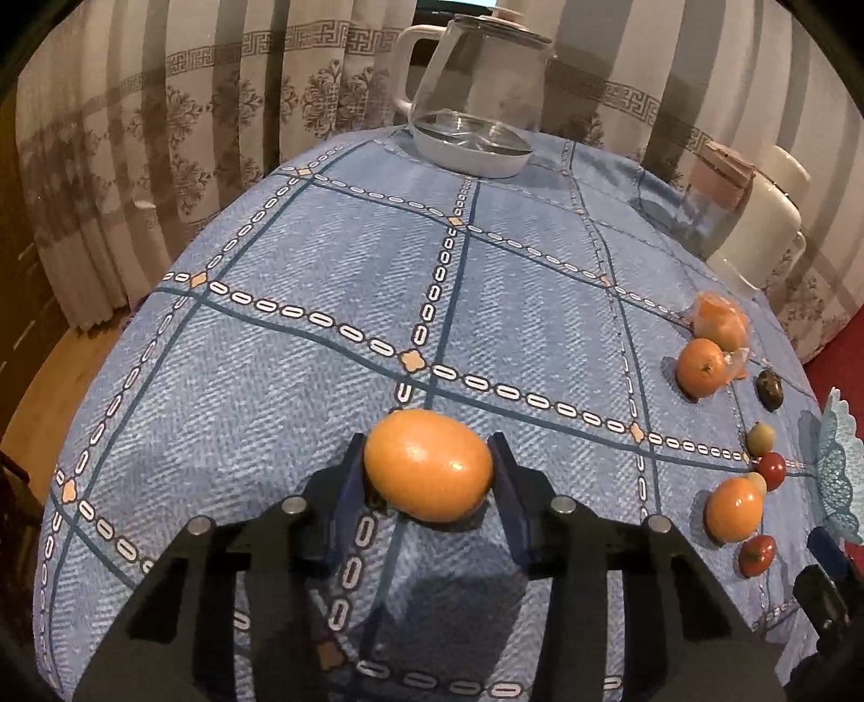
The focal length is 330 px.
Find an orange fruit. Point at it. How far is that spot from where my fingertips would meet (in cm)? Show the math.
Where the fingertips would meet: at (427, 442), depth ≈ 13.1 cm
Orange fruit: at (427, 464), depth ≈ 9.5 cm
Ahead = object depth - fingertip depth = 9.5 - 13.1 = -3.6 cm
Right of the fingertips ≈ 0.0 cm
Down from the fingertips ≈ -0.3 cm
Distance = sqrt(ahead^2 + right^2 + down^2) = sqrt((-3.6)^2 + 0.0^2 + (-0.3)^2) = 3.6 cm
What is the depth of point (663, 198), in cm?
40.6
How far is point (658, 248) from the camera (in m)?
0.310
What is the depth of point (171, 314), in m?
0.133
